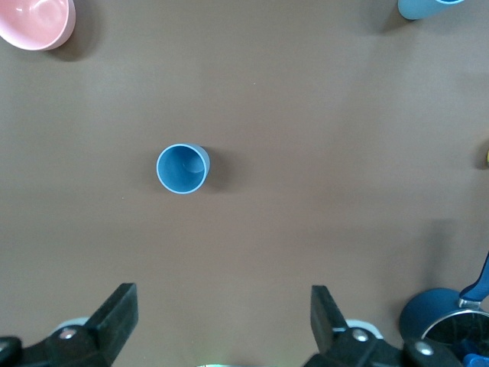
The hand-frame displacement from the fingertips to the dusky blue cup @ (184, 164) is 0.102 m to the left, 0.053 m up and 0.401 m forward.
